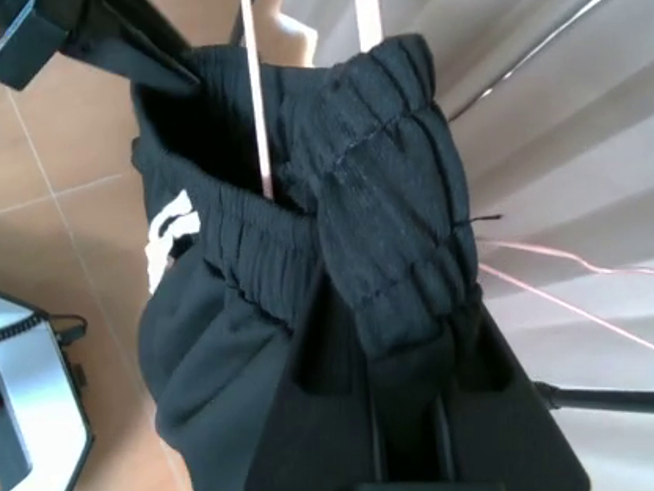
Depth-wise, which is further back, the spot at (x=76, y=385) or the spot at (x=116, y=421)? the spot at (x=116, y=421)
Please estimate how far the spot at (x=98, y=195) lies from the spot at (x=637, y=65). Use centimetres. roughly 117.4 centimetres
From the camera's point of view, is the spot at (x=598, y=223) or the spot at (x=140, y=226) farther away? the spot at (x=140, y=226)
